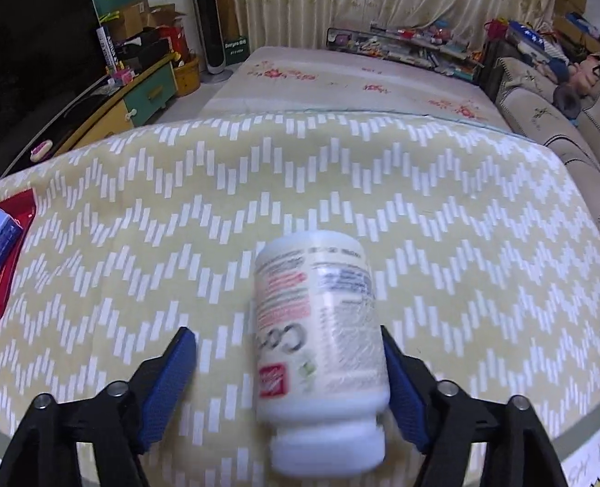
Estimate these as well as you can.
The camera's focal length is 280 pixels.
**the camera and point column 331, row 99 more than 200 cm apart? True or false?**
False.

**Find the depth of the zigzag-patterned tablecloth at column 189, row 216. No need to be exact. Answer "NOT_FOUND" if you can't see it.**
About 15 cm.

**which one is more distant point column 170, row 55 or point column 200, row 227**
Point column 170, row 55.

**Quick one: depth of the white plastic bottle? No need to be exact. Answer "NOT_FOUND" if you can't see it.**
About 8 cm.

